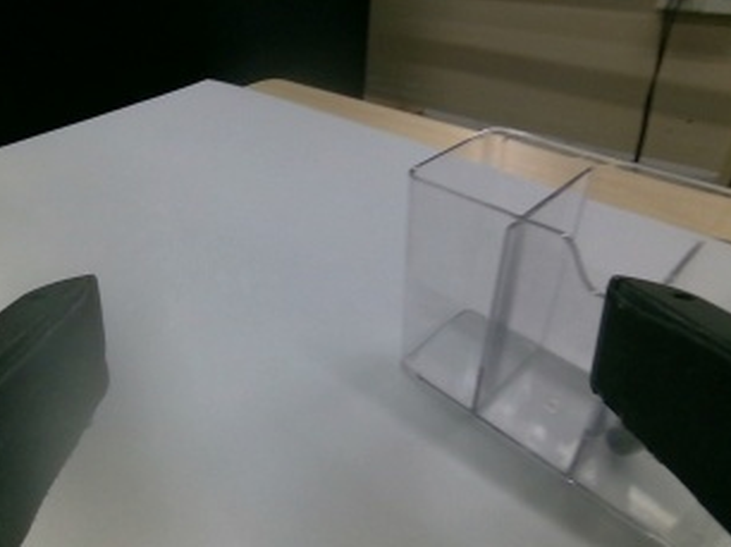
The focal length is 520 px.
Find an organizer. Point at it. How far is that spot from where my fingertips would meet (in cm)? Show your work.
Where the fingertips would meet: at (343, 299), depth ≈ 11.2 cm
Organizer: at (526, 230), depth ≈ 16.0 cm
Forward = object depth - fingertip depth = 16.0 - 11.2 = 4.8 cm
Right of the fingertips ≈ 6.1 cm
Down from the fingertips ≈ -1.8 cm
Distance = √(forward² + right² + down²) = √(4.8² + 6.1² + (-1.8)²) = 8.0 cm
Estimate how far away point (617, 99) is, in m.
1.26
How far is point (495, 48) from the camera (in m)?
1.41
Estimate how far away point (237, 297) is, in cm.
29.6
